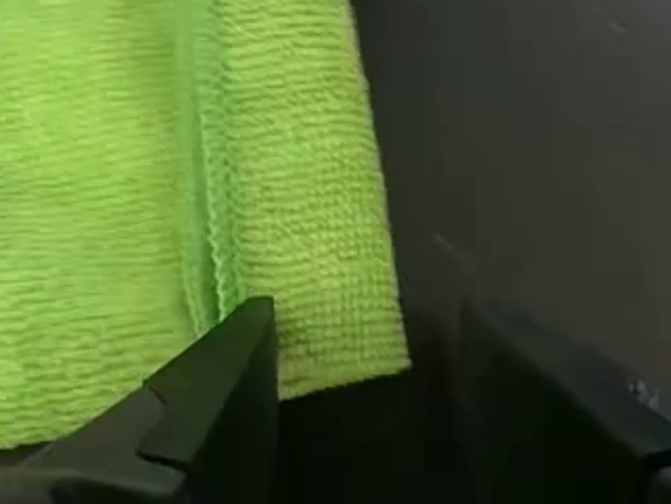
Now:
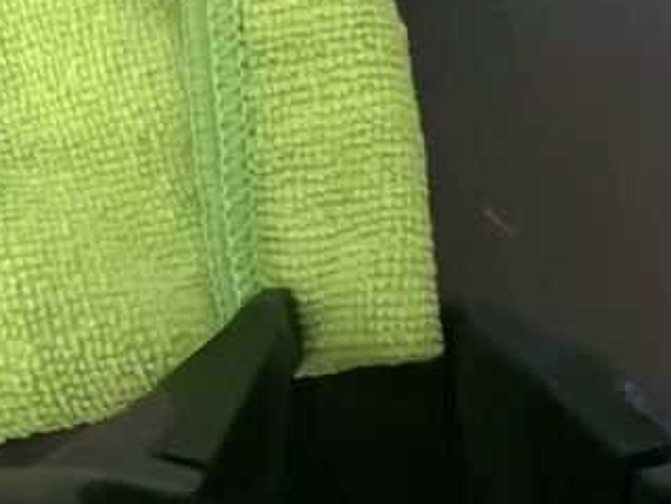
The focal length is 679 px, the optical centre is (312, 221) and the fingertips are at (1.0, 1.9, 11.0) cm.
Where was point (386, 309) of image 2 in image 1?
[361, 326]
